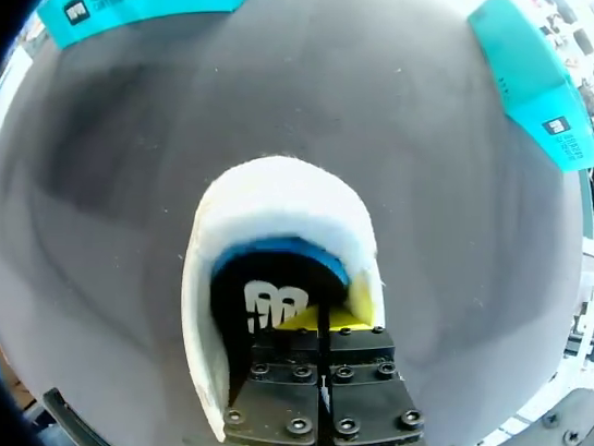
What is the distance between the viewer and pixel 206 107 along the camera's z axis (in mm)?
161

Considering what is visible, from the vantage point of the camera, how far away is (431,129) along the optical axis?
0.189 m

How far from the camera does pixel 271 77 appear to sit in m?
0.170

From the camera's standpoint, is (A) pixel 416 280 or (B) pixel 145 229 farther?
(A) pixel 416 280

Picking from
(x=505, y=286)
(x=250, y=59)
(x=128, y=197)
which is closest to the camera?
(x=128, y=197)

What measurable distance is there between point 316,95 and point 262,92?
4.7cm

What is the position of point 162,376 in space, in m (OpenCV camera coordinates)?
(-0.121, 0.131, 0.140)

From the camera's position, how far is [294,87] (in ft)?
0.566

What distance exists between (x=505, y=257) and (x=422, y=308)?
15.2 cm

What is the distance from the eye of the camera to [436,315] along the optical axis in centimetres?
17.7

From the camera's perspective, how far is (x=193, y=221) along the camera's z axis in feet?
0.509

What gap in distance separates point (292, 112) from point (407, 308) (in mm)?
191

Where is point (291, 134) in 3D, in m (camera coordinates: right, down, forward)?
(-0.005, -0.068, 0.169)

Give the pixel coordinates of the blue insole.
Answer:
(280, 258)

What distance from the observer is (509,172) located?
20.8 cm

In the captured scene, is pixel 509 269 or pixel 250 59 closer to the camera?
pixel 250 59

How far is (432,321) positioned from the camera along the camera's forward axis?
0.577 ft

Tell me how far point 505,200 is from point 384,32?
0.871ft
